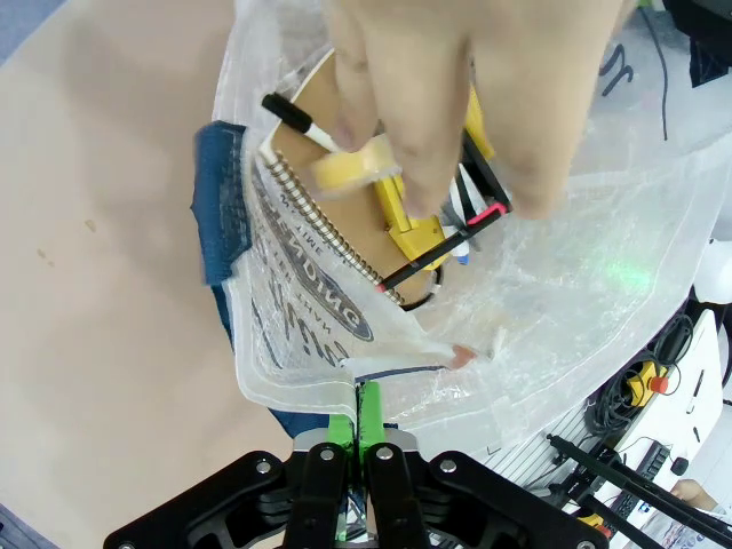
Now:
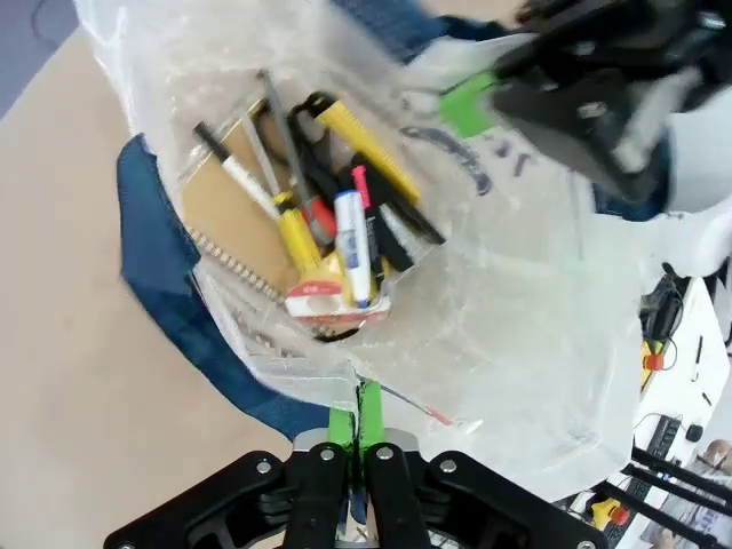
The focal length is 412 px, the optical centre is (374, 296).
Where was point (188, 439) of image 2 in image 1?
[190, 366]
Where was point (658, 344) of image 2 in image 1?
[662, 368]
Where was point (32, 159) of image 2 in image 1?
[87, 39]
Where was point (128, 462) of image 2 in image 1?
[118, 382]
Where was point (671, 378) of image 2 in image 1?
[669, 405]
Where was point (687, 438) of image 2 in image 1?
[672, 470]
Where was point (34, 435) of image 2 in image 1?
[21, 336]
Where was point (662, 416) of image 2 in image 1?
[654, 442]
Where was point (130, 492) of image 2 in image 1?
[114, 416]
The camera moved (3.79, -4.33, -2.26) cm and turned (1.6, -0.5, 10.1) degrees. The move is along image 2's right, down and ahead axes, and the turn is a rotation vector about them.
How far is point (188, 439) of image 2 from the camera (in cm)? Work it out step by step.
Same point in image 1: (190, 366)
Lens distortion: too large to triangulate
Depth ≈ 38.1 cm
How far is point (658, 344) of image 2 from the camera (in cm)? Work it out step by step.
Same point in image 1: (662, 368)
Lens distortion: too large to triangulate
Depth ≈ 77.9 cm
